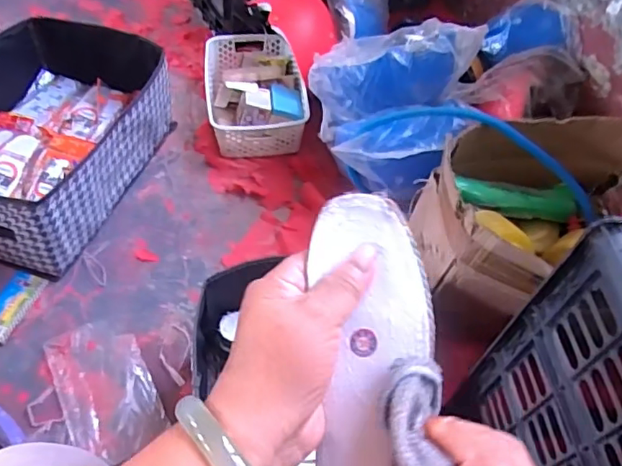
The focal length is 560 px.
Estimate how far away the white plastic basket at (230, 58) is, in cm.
117.3
